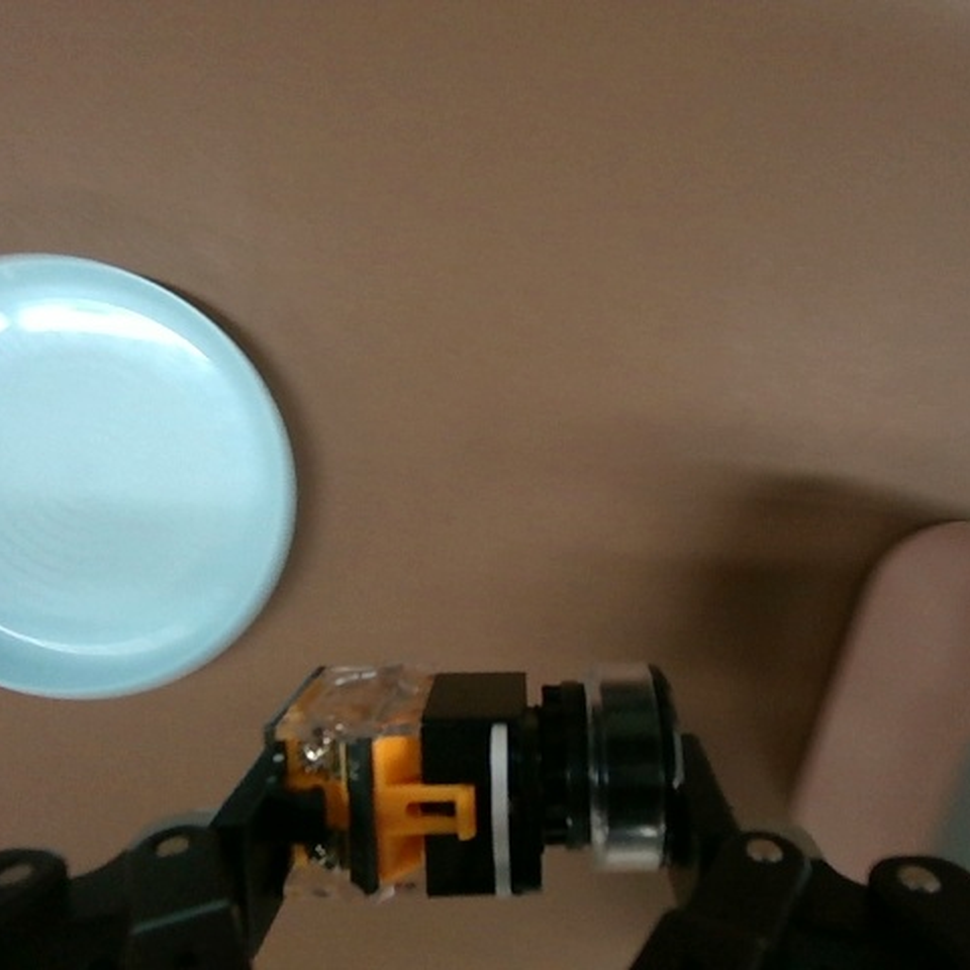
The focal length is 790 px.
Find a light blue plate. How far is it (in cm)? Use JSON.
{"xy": [91, 483], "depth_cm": 33.6}
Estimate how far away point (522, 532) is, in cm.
36.5
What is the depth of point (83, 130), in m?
0.320
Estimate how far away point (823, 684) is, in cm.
39.3
